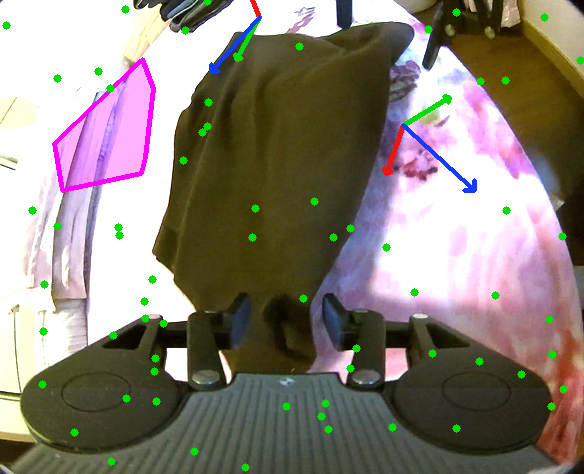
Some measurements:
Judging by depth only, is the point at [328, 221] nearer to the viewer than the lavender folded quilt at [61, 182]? yes
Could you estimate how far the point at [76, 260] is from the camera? Estimated at 22.5 inches.
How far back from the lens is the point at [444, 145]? It's 7.3 inches away.
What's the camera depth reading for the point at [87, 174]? The point at [87, 174] sits about 25.8 inches away.
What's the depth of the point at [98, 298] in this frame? Depth: 22.8 inches.
